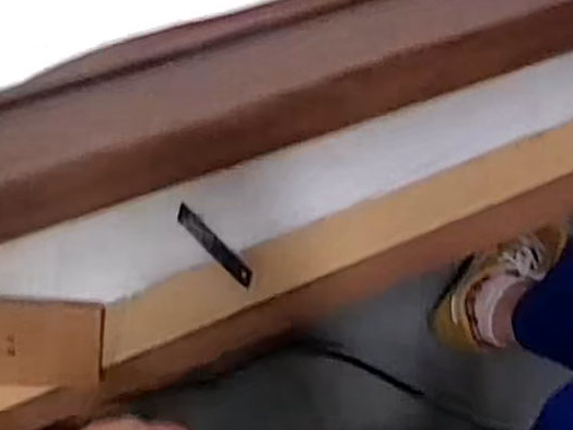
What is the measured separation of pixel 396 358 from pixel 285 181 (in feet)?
1.09

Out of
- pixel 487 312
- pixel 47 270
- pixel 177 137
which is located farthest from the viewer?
pixel 487 312

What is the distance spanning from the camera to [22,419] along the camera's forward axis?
2.495 ft

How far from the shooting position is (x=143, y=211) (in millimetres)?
715

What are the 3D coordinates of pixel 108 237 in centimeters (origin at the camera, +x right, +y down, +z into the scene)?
(-17.4, 2.2, 71.5)

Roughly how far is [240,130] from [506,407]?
567 mm

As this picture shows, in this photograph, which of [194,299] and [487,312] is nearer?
[194,299]

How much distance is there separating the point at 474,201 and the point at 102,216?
383 millimetres

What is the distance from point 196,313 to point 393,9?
1.287 feet

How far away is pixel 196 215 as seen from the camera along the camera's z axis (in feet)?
2.36

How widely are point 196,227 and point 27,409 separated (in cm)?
26.4

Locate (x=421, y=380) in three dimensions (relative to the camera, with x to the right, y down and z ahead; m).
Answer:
(0.174, 0.212, 0.910)

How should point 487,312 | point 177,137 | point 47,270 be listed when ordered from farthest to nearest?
point 487,312 > point 47,270 > point 177,137

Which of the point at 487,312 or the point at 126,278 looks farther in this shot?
the point at 487,312

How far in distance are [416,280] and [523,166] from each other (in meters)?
0.19

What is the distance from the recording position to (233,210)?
718 millimetres

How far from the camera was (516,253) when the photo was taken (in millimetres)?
869

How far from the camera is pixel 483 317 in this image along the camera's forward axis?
0.86 m

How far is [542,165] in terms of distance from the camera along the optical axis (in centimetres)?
75.3

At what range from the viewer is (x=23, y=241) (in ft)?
2.31

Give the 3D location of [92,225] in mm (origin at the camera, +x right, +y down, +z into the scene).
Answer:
(-190, 11, 714)

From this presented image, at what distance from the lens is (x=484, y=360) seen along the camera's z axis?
876 mm
